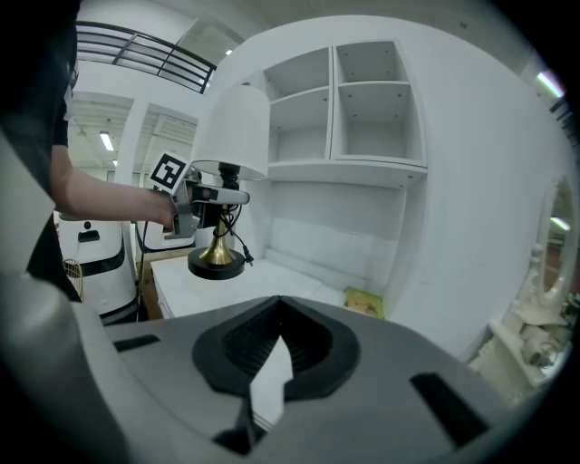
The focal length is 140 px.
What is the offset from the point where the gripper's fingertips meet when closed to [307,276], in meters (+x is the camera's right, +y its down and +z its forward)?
(0.109, 0.186, 0.584)

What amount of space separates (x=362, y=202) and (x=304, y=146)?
42.7cm

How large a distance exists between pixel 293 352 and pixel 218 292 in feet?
1.632

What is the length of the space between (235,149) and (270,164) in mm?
346

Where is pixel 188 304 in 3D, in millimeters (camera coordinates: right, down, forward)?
(-336, 248, 373)

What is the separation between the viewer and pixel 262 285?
57.3 cm

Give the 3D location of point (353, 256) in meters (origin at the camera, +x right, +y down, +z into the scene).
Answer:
(0.304, 0.115, 0.592)

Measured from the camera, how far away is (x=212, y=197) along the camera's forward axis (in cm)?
22.7

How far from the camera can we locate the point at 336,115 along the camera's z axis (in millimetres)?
360

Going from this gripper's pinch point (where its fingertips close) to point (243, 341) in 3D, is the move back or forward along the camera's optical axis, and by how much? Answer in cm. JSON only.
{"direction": "back", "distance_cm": 4.4}

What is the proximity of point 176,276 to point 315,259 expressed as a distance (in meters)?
0.673

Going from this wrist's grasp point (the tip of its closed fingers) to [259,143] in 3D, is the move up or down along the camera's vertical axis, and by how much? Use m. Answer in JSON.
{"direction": "up", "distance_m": 0.207}

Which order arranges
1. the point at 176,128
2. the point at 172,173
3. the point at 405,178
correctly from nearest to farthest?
1. the point at 172,173
2. the point at 405,178
3. the point at 176,128

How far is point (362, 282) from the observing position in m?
0.563

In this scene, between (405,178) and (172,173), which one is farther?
(405,178)

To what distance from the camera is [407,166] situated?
278mm

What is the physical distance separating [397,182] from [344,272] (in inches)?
17.61

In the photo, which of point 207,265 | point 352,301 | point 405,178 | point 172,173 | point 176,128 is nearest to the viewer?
point 172,173

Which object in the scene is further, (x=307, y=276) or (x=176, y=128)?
(x=176, y=128)

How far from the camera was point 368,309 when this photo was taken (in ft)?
1.414

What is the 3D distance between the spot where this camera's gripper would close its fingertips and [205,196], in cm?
21.9

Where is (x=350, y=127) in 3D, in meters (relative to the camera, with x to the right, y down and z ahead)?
(0.299, -0.499, 0.533)

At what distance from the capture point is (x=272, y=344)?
0.297ft

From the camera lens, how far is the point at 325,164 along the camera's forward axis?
15.87 inches

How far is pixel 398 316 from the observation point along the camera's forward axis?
1.043ft

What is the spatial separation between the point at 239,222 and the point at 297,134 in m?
0.588

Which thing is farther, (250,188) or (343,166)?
(250,188)
